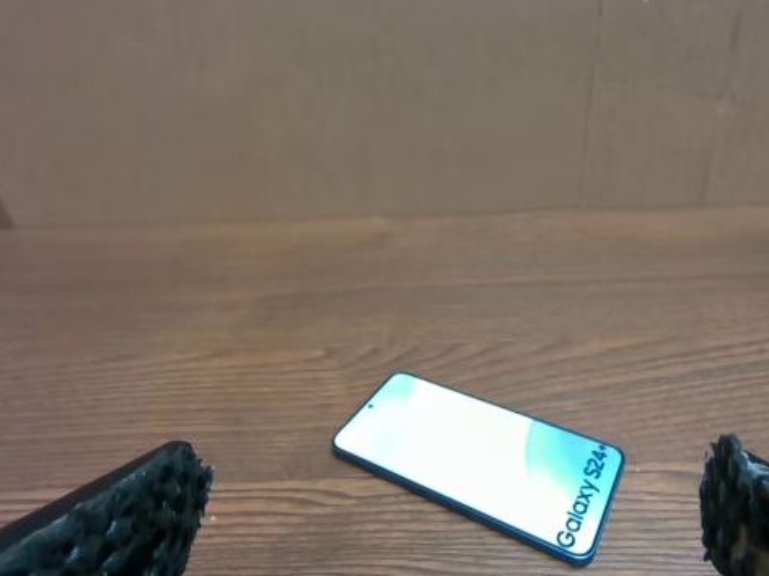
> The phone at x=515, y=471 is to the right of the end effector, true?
yes
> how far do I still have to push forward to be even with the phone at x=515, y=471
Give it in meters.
approx. 0.139 m
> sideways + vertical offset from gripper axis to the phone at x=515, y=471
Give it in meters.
right 0.030 m, then down 0.142 m
